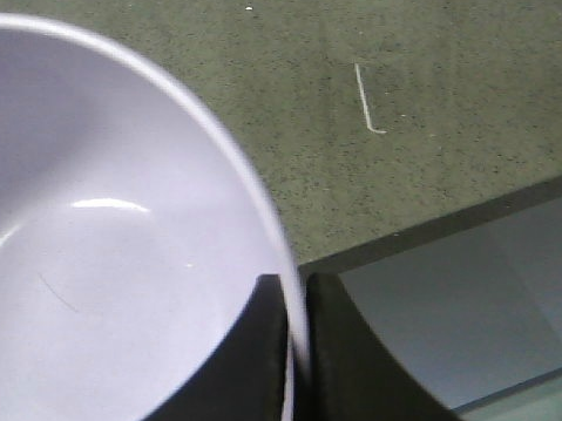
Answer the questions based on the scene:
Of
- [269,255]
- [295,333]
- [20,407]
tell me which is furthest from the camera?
[20,407]

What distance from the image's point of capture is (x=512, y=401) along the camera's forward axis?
3.806 feet

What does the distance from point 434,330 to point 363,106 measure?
0.336m

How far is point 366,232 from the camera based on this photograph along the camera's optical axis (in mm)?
507

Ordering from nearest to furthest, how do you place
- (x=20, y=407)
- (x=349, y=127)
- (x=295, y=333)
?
(x=295, y=333) → (x=20, y=407) → (x=349, y=127)

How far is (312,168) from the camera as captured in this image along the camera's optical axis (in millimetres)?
561

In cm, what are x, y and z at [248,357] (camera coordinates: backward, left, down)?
(-8.6, 0.5, 2.1)

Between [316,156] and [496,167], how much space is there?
0.553 feet

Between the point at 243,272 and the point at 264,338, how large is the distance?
6.1 centimetres

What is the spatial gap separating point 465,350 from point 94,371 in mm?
777

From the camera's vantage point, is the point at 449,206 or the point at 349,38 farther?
the point at 349,38

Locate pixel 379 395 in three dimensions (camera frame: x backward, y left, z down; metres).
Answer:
(-0.076, -0.013, 0.024)

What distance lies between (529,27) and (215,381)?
2.092ft

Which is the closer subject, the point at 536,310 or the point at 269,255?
the point at 269,255

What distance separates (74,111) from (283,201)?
1.313 ft

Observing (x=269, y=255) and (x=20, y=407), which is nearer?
(x=269, y=255)

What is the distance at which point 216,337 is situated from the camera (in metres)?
0.160

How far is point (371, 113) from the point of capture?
587 millimetres

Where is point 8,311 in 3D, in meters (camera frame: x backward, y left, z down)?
(-0.168, 0.076, 0.028)

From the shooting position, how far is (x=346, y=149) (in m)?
0.566

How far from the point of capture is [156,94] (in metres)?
0.137

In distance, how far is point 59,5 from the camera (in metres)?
0.834

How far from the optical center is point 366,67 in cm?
62.7
